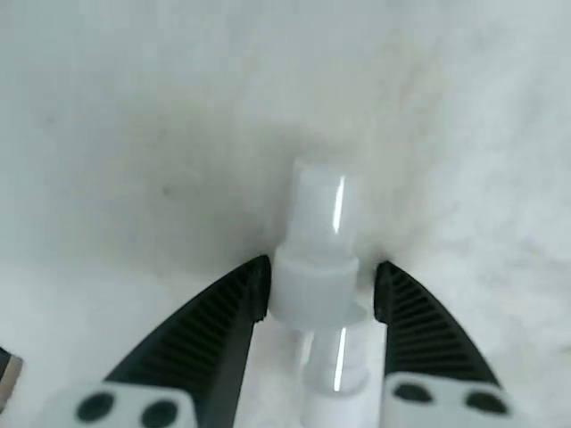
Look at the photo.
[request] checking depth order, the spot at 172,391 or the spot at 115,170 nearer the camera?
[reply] the spot at 172,391
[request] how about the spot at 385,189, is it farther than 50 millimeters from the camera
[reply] yes
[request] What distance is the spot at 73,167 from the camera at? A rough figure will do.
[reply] 117 millimeters
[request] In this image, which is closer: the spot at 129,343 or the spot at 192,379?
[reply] the spot at 192,379
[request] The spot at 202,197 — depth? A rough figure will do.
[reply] 122 millimeters
